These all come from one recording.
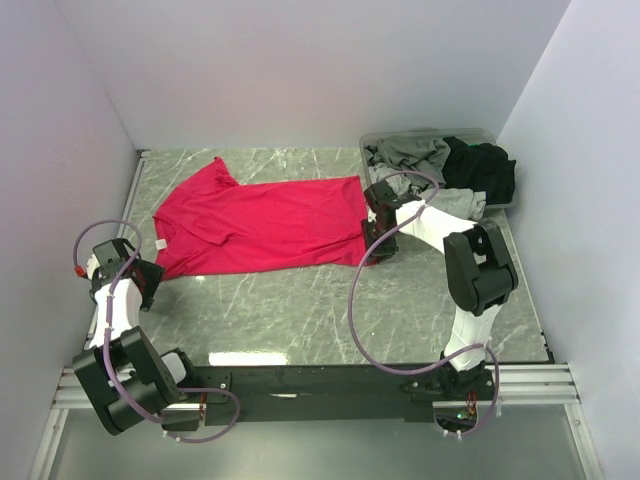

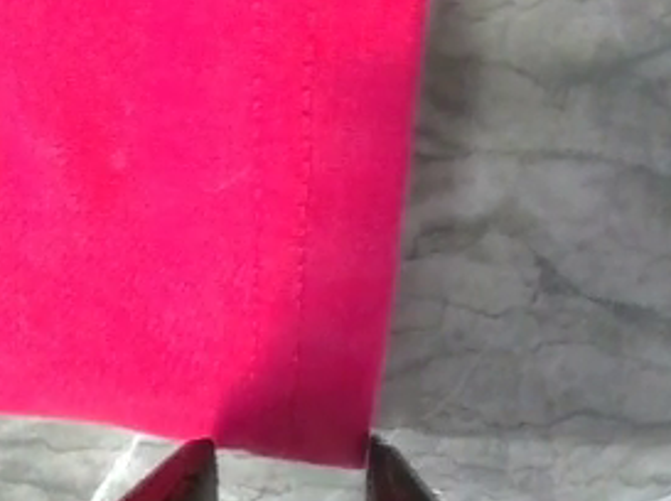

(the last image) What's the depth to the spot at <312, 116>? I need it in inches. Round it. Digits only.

5

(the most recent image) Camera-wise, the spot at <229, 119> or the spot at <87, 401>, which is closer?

spot at <229, 119>

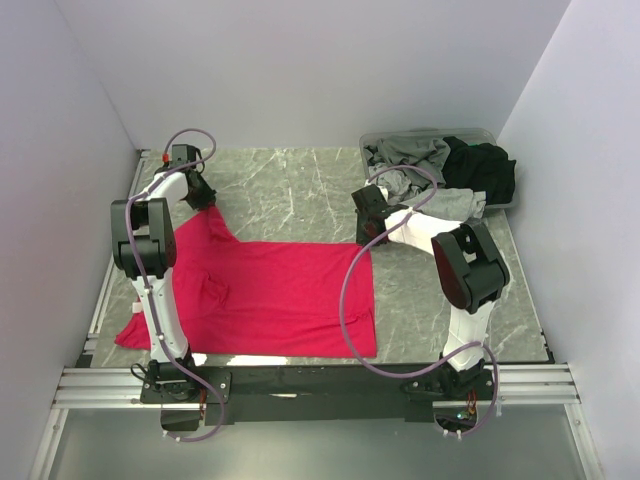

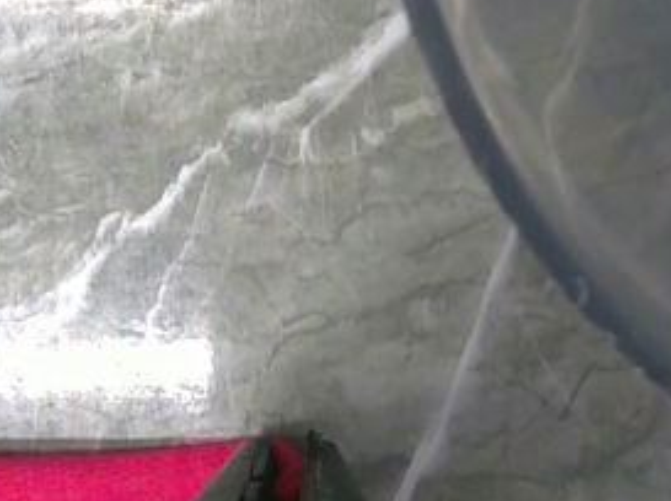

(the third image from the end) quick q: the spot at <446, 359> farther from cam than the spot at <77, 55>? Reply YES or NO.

YES

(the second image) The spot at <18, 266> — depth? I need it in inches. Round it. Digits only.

6

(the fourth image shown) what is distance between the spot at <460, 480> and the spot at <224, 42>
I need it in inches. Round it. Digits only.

3

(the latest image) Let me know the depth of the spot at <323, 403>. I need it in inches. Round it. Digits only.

6

